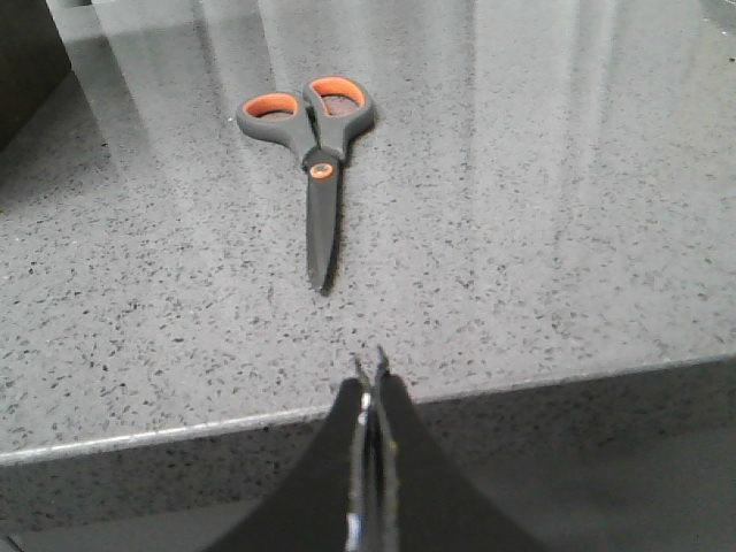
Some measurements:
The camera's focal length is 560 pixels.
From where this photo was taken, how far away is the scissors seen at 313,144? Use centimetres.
28.4 centimetres.

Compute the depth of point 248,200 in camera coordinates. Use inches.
10.5 inches.

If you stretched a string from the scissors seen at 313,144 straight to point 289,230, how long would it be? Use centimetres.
6.2 centimetres.

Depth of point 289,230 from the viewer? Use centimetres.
24.2 centimetres.

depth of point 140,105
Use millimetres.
377 millimetres.

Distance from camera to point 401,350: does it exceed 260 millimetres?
No.

